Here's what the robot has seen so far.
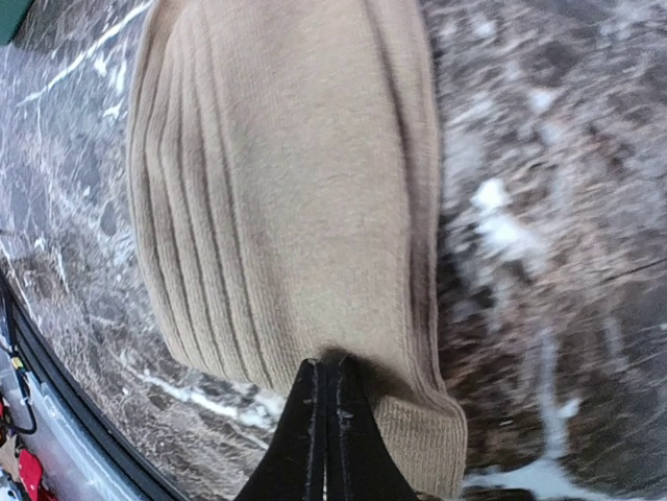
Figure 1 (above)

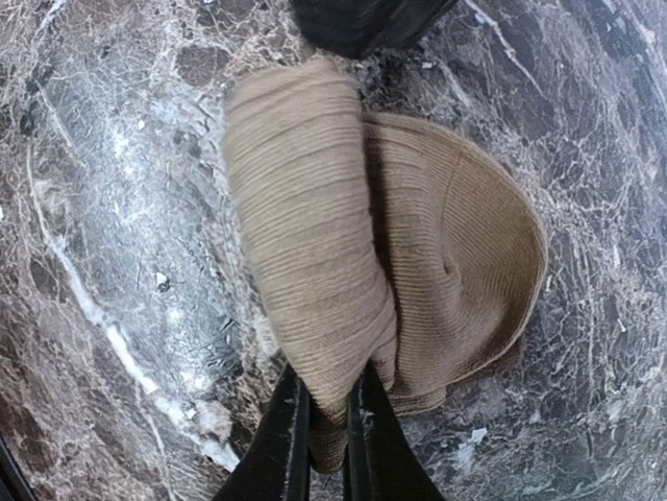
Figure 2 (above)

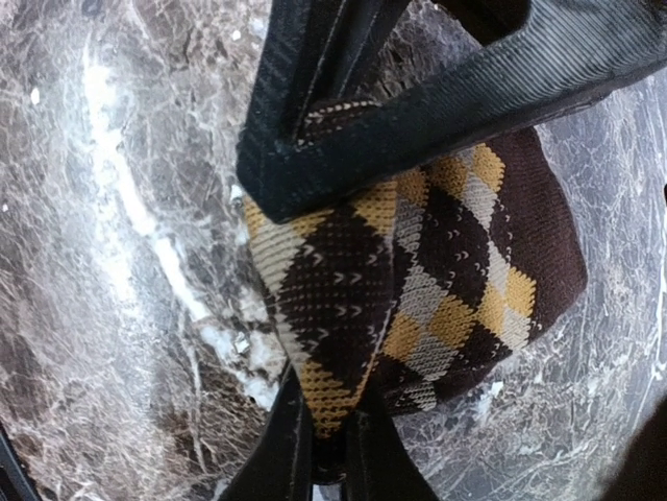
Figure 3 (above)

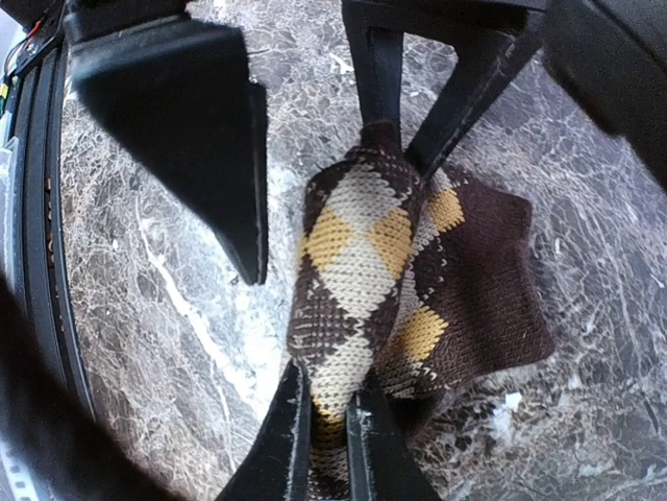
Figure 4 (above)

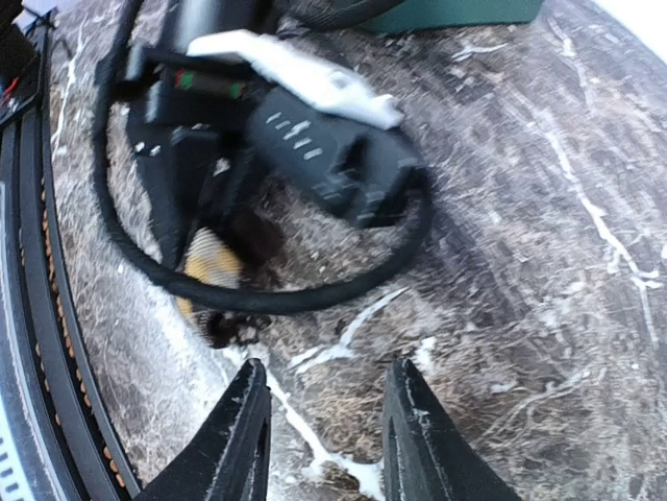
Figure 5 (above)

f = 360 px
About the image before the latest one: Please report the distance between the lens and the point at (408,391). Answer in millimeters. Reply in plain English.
About 94 mm from the camera.

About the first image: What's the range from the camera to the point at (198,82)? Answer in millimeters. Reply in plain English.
Approximately 103 mm.

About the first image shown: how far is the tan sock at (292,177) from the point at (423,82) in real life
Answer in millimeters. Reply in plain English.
Best guess: 40 mm.

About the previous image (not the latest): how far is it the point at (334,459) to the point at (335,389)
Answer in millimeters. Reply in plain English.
About 17 mm apart.

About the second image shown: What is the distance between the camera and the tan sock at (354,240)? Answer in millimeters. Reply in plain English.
Looks like 70 mm.

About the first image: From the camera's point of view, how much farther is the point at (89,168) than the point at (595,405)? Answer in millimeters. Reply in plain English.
Estimated 89 mm.

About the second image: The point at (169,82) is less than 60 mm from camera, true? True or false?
False

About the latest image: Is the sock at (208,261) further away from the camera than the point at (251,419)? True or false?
True

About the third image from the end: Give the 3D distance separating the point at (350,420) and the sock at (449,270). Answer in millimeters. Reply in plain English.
Roughly 49 mm in a straight line.

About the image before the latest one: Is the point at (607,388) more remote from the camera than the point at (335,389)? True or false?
True

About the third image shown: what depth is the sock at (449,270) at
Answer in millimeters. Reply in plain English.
90 mm.

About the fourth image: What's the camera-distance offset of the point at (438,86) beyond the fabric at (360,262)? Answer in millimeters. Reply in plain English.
About 60 mm.

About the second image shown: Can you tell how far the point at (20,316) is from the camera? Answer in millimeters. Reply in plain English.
The camera is 91 mm from the point at (20,316).

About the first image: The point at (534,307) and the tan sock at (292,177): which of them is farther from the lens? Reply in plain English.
The tan sock at (292,177).

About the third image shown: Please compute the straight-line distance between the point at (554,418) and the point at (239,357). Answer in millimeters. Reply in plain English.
Looks like 146 mm.

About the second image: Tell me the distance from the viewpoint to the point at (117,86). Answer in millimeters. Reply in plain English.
95 mm.

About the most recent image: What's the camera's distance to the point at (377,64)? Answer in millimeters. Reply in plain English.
Looks like 257 mm.

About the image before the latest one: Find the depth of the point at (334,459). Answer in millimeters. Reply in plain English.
Somewhere near 68 mm.

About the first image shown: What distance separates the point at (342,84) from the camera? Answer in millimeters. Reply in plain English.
Close to 80 mm.

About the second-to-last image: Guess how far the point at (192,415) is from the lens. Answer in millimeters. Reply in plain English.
Estimated at 129 mm.

